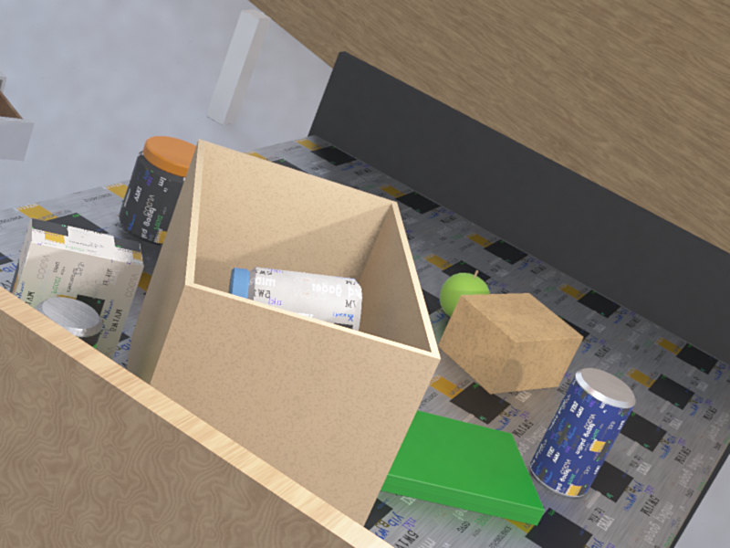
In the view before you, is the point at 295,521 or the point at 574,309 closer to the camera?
the point at 295,521

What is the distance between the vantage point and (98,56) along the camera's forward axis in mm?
4551

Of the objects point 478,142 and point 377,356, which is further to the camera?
point 478,142

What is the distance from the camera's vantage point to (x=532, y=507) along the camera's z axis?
119.4cm

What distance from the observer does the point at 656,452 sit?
1.444 m

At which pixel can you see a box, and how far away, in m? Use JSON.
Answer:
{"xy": [509, 342], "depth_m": 1.395}

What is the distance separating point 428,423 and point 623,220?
0.665 m

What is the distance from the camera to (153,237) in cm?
142.8

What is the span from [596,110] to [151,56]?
1.708m

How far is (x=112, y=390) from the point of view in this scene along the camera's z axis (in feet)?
2.352

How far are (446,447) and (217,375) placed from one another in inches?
14.83

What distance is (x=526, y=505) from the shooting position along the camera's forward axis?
1192 millimetres

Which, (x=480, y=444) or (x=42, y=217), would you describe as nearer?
(x=480, y=444)

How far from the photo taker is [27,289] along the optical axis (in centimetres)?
99.4

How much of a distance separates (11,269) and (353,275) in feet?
1.157

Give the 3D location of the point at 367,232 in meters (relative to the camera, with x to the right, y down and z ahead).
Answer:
(0.002, -0.040, 1.207)

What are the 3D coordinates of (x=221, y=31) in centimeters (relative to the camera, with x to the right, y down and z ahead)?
(-63.2, -106.6, 544.7)

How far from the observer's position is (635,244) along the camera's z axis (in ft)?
5.917
